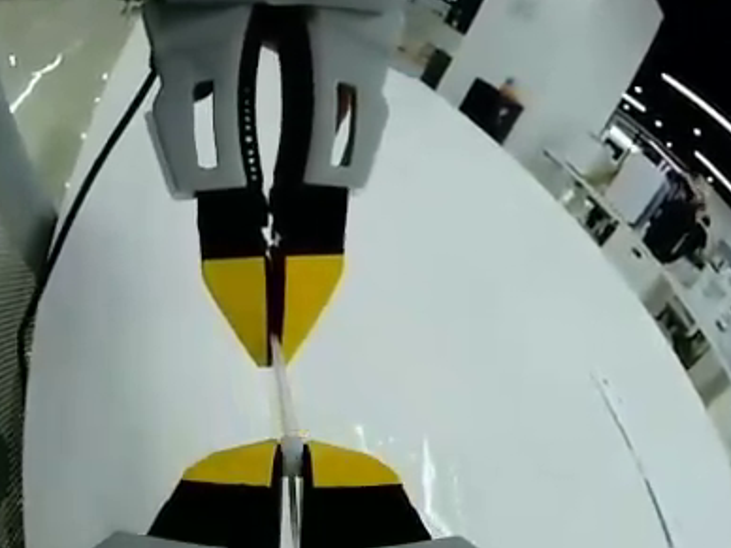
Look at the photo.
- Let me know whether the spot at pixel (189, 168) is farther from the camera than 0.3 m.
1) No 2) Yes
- 1)
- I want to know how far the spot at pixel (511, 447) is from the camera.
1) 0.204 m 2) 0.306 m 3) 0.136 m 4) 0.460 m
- 2)
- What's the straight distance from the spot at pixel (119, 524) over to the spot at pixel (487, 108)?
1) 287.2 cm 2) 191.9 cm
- 1)
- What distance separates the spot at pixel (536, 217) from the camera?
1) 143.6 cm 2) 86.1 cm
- 2)
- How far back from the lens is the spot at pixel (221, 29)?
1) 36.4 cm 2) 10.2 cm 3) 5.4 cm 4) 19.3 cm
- 2)
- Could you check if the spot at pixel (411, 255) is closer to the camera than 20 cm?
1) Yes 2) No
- 2)
